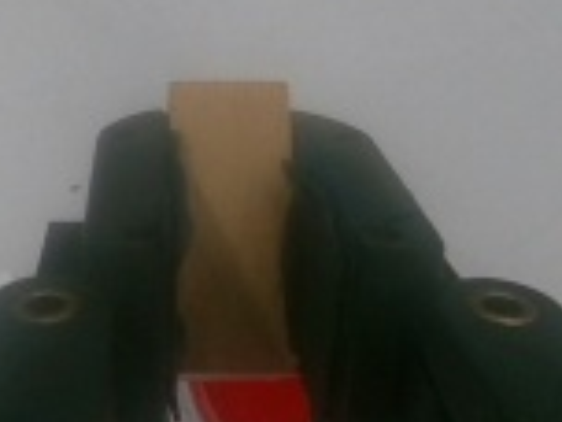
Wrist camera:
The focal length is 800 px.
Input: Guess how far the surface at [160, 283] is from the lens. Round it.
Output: Roughly 3 inches.
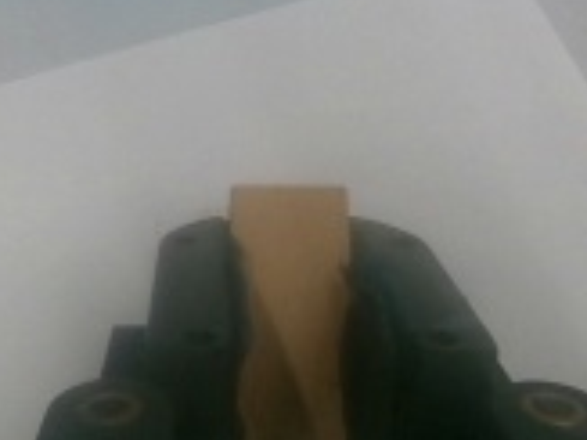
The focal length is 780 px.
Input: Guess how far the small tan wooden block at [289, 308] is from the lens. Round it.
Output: Roughly 4 inches.
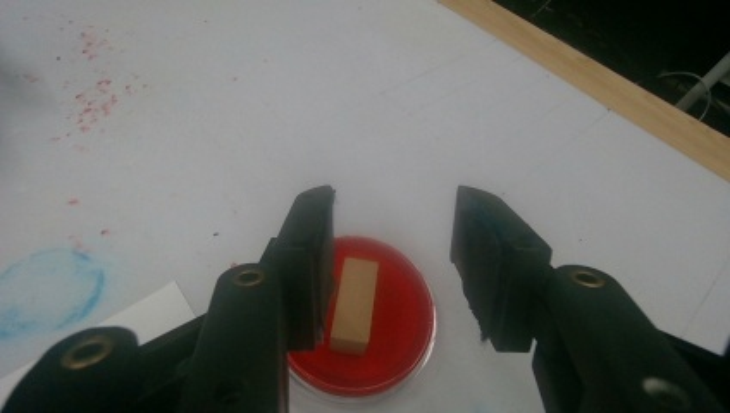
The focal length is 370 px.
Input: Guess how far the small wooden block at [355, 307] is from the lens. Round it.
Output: Roughly 6 inches.
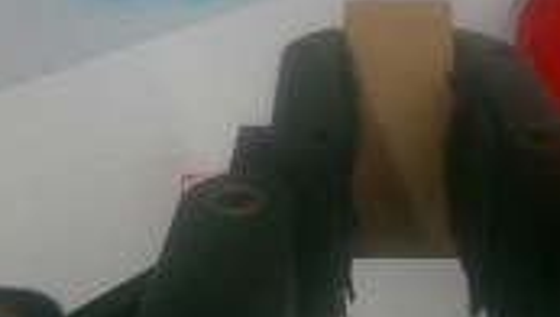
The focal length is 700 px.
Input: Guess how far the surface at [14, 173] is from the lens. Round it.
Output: Roughly 7 inches.
